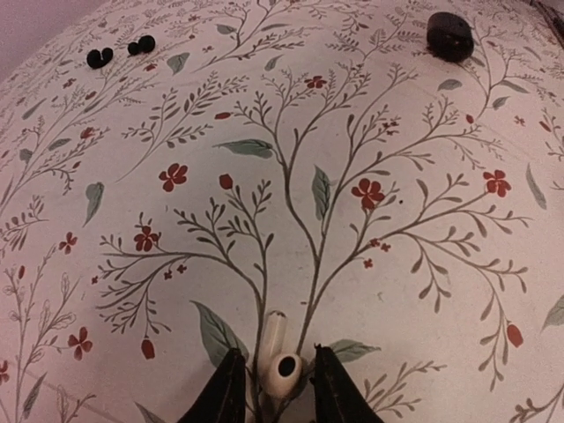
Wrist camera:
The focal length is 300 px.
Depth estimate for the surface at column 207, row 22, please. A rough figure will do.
25 cm.
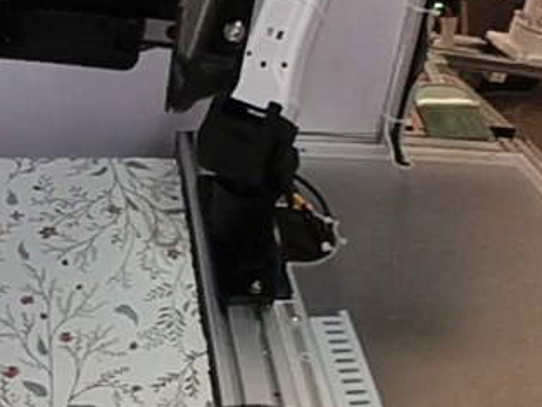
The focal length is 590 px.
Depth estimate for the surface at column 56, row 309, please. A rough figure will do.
48 cm.
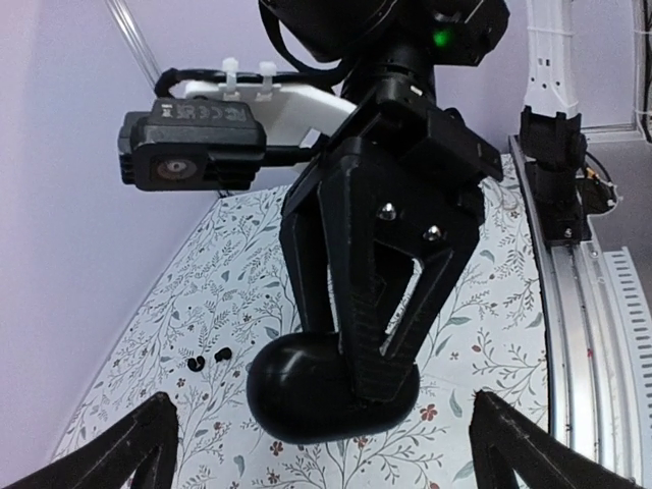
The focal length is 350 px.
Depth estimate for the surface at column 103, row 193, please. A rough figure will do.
62 cm.
